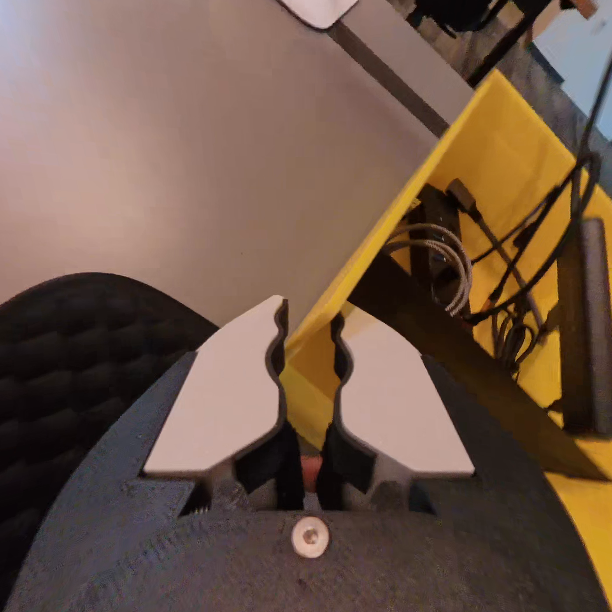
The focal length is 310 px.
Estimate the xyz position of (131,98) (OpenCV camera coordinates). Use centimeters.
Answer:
(-11.5, -13.4, 21.6)

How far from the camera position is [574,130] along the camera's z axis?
3.219m

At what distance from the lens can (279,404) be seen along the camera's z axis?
0.077 meters

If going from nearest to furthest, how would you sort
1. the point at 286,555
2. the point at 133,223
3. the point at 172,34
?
the point at 286,555, the point at 133,223, the point at 172,34

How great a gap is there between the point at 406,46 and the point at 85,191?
468 mm

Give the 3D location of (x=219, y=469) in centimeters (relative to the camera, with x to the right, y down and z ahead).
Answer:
(-1.8, 3.4, 6.2)

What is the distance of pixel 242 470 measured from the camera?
66mm

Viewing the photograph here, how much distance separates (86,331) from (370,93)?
1.209 feet

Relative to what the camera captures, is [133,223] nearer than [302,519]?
No

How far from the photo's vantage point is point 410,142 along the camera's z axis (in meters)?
0.360

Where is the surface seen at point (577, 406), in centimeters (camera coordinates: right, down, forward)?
(14.1, 5.4, 15.8)

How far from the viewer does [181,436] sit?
6.9 centimetres

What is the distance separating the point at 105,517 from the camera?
0.054 metres

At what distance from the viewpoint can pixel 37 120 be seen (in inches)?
7.20

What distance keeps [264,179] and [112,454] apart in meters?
0.218

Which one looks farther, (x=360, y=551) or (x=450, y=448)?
(x=450, y=448)

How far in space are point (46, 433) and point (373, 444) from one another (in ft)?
0.416

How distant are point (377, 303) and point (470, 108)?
0.470ft

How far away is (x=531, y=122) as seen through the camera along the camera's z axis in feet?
0.819

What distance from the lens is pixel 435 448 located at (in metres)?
0.066

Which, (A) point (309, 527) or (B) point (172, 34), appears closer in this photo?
(A) point (309, 527)

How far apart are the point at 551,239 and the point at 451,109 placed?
0.254 m

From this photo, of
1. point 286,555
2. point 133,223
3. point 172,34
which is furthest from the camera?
point 172,34
